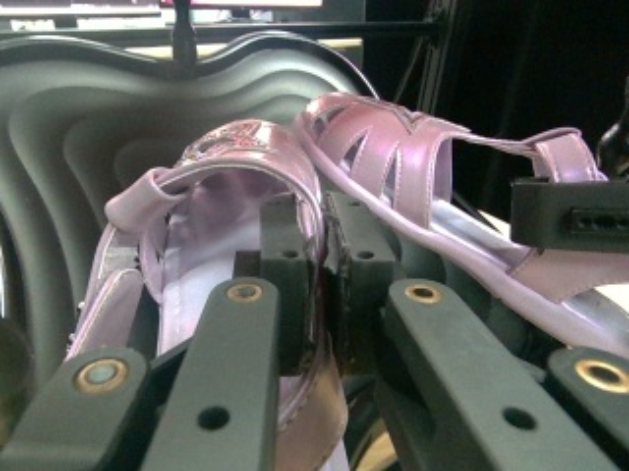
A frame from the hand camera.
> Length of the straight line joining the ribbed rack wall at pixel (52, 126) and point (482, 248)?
224 millimetres
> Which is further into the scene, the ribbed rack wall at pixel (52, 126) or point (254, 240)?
the ribbed rack wall at pixel (52, 126)
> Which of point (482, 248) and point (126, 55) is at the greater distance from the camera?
point (126, 55)
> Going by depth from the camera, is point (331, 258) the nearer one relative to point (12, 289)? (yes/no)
yes
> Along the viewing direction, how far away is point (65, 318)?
169 millimetres
